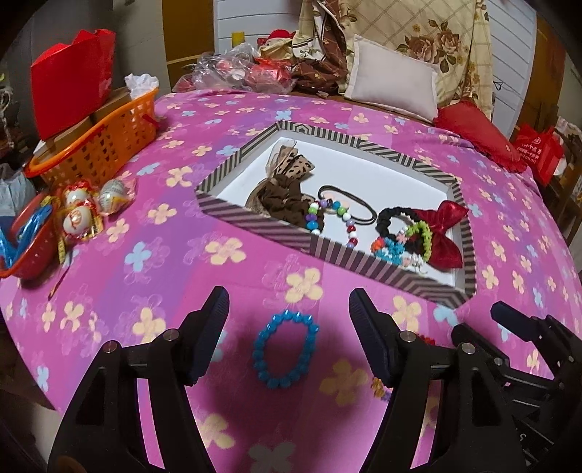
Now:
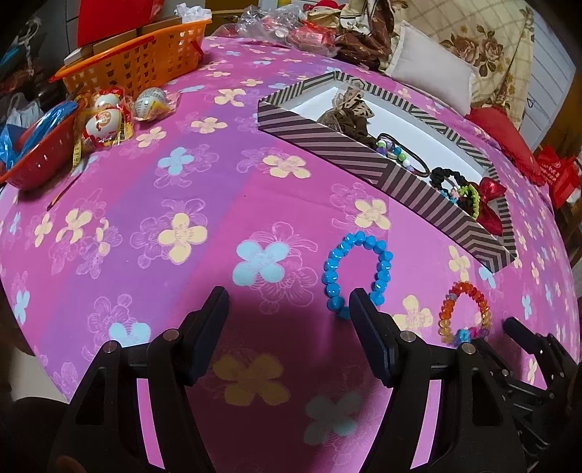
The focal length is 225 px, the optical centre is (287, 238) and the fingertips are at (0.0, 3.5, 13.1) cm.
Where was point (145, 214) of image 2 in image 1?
[121, 309]
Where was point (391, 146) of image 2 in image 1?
[327, 204]
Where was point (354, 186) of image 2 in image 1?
[287, 259]
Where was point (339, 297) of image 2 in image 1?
[266, 371]
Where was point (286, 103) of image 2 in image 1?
[219, 183]
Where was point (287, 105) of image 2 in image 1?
[220, 187]
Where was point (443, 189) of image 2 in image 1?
[388, 235]
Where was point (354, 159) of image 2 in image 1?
[283, 235]
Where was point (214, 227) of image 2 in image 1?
[169, 319]
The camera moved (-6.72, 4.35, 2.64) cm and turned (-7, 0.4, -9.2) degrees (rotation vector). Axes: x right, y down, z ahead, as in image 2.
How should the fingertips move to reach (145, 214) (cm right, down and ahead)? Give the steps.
Same point in image 1: (121, 309)
Lens distortion: too large to triangulate
Estimated depth ≈ 15.8 cm
Right of the camera ≈ -11.7 cm
Down from the camera ≈ -1.9 cm
Offset = (right, down, depth) − fingertips = (-11.7, -1.9, 15.8) − (0.0, 3.5, 13.1) = (-11.7, -5.4, 2.7) cm
Would closing now pinch that exact spot? no
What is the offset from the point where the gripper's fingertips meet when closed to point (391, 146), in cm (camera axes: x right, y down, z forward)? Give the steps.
Same point in image 1: (327, 204)
Lens distortion: too large to triangulate
Estimated depth ≈ 22.7 cm
Right of the camera ≈ 12.1 cm
Down from the camera ≈ -10.7 cm
Offset = (right, down, depth) − fingertips = (12.1, -10.7, 22.7) − (0.0, 3.5, 13.1) = (12.1, -14.2, 9.6) cm
Would closing now pinch that exact spot? no
